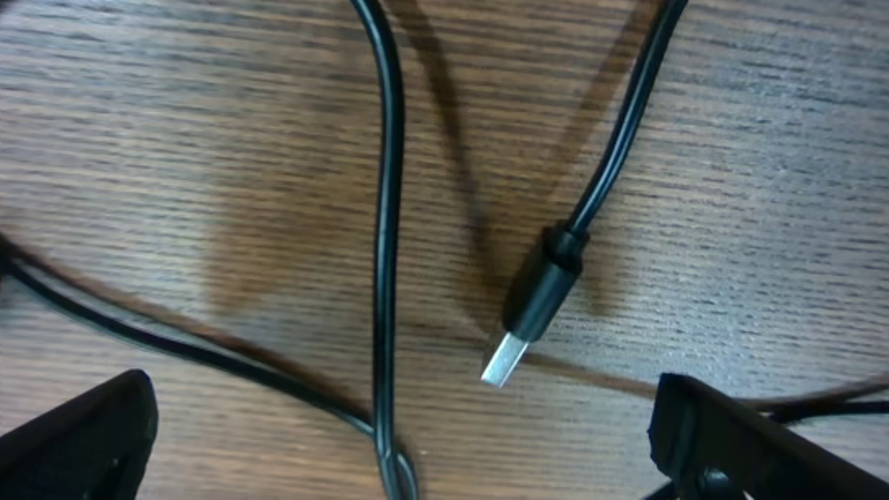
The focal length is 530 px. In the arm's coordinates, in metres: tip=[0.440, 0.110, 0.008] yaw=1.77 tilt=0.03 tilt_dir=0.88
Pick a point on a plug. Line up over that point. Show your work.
Plug: at (549, 275)
Spot straight below the gripper: (410, 338)
Offset right in the picture ≈ 0.024 m
Offset up in the picture ≈ 0.023 m
Picture right, in the arm's axes = (cos(yaw), sin(yaw)) = (cos(1.77), sin(1.77)) = (-0.198, 0.980)
Picture up, in the arm's axes = (-sin(yaw), cos(yaw)) = (-0.980, -0.198)
Move = offset right × picture right + offset up × picture up = 0.024 × (-0.198, 0.980) + 0.023 × (-0.980, -0.198) = (-0.027, 0.019) m
New position = tip + move = (0.440, 0.110) + (-0.027, 0.019) = (0.413, 0.129) m
Length of the move = √((-0.027)² + 0.019²) = 0.033 m
Already lined up (within 0.02 m)? 0.033 ≥ 0.02, so no
